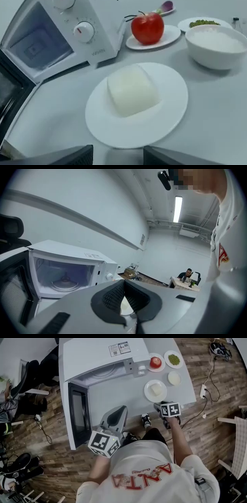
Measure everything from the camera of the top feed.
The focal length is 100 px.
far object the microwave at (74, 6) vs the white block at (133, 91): microwave
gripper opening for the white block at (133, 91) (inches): 2.2
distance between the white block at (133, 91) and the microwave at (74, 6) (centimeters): 19.4
